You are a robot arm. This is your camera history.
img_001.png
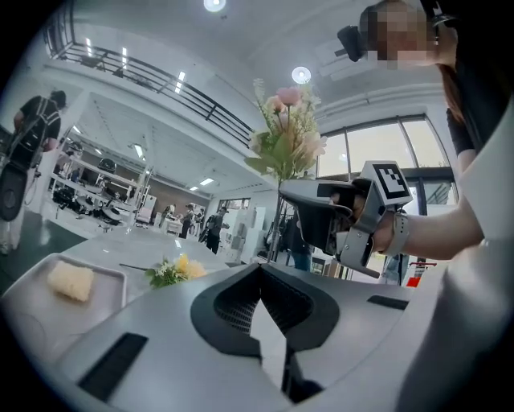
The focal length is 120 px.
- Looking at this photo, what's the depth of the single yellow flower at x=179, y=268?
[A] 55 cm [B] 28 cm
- [B]
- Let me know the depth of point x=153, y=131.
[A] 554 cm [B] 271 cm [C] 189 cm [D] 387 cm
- [C]
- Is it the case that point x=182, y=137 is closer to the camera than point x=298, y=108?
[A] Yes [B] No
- [B]
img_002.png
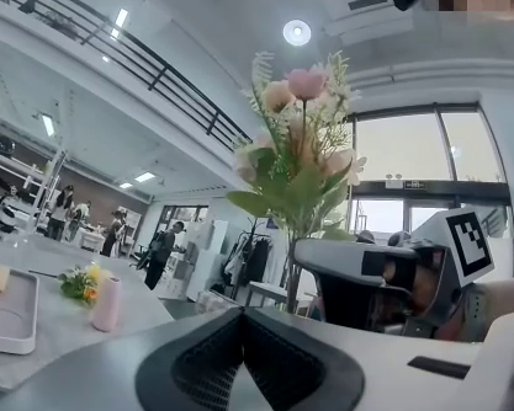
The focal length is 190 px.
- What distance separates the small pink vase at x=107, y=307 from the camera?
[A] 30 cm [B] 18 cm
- [A]
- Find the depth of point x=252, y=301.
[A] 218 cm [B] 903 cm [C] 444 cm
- [A]
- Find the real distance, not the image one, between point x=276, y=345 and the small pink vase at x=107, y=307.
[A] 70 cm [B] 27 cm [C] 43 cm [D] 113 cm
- [C]
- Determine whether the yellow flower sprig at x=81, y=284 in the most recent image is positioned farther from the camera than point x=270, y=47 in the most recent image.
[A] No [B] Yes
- [A]
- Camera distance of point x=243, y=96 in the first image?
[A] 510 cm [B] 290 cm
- [B]
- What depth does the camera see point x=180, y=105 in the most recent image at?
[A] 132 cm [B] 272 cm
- [B]
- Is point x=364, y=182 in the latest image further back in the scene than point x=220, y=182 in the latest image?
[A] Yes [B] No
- [B]
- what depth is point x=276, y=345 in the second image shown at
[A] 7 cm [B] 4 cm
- [A]
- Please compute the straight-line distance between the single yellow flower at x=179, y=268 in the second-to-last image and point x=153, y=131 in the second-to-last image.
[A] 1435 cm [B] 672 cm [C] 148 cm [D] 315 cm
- [D]
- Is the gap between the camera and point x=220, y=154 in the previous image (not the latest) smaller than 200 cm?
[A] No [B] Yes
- [A]
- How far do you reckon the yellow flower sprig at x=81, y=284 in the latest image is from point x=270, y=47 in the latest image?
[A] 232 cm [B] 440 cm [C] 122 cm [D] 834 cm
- [B]
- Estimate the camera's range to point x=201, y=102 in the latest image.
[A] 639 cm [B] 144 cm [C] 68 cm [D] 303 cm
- [D]
